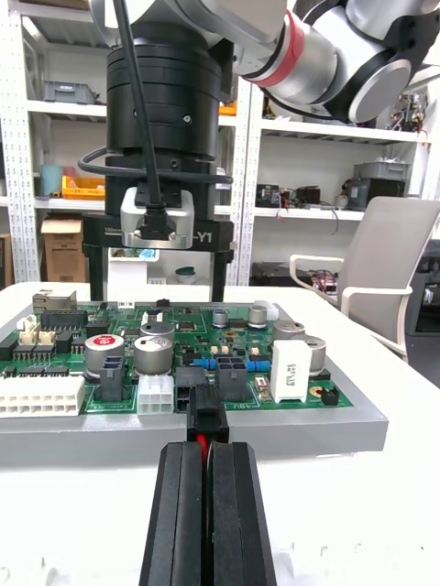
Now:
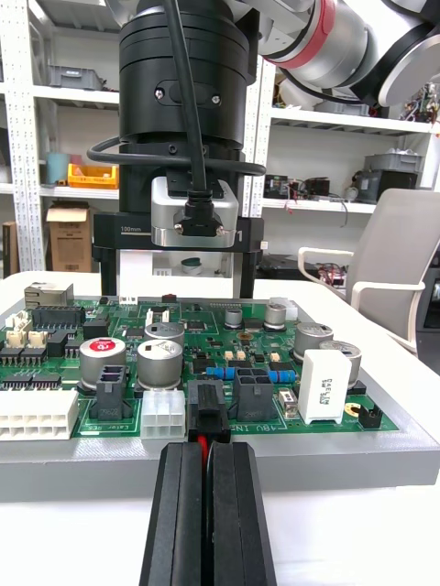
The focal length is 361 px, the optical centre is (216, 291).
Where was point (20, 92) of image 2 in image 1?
[14, 106]
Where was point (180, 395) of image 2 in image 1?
[169, 379]
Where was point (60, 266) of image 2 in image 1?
[54, 277]
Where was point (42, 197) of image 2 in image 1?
[37, 209]
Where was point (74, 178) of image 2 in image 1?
[68, 190]
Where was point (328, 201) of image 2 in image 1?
[319, 209]
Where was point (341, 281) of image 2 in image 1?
[334, 287]
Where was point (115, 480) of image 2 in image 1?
[117, 447]
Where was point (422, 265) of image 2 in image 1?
[408, 270]
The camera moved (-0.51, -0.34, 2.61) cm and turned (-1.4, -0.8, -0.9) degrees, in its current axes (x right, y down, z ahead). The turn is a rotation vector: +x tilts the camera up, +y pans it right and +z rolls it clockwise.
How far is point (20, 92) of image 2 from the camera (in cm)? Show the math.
Match in image 1: (14, 106)
Lens distortion: too large to triangulate
Estimated depth ≈ 198.9 cm
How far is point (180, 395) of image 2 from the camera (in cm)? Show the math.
Match in image 1: (169, 379)
Lens distortion: small
Corrected for the turn = (169, 379) rotated by (1.4, 0.8, 0.9) degrees = (173, 369)
Parallax in y = 369 − 395 = -26 px
Pixels from centre = 369 − 291 = 78 px
Depth = (focal length × move down − pixels from centre × move ahead) ÷ parallax = (361 × (-0.34) − 78 × 2.61) ÷ (-26) = (-122.74 − 203.58) ÷ (-26) = -326.32 ÷ (-26) = 12.6 cm
